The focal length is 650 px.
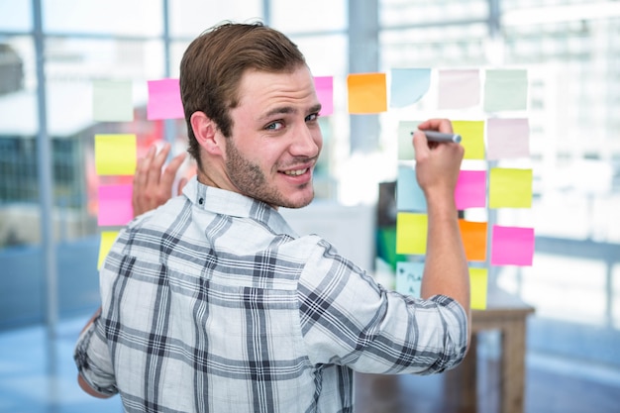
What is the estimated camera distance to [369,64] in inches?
75.7

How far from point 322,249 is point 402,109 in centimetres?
52

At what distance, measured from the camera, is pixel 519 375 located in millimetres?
2248

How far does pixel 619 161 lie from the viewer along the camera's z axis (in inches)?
145

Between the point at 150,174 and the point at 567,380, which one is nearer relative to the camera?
the point at 150,174

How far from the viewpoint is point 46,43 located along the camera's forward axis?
2.96 metres

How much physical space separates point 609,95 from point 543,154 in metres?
0.48

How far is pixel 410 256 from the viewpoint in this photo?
1329 mm

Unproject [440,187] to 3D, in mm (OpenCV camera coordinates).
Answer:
(213, -31, 1064)

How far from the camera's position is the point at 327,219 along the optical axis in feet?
7.24

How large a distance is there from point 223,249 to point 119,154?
496 mm

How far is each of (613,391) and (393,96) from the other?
2.72 metres

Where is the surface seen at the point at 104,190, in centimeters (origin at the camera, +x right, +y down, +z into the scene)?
(-40, -3, 126)

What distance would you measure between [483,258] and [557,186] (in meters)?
2.87

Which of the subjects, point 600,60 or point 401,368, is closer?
point 401,368

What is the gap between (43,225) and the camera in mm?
3826

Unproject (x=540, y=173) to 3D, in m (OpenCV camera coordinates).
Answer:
(1.36, -0.19, 3.85)

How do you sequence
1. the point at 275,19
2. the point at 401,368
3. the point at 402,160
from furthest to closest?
the point at 275,19, the point at 402,160, the point at 401,368

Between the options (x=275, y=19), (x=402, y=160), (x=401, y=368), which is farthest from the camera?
(x=275, y=19)

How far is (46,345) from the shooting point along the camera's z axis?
3.59 m

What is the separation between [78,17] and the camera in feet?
11.3

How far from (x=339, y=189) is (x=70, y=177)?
5.61ft

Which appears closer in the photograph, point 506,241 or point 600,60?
point 506,241
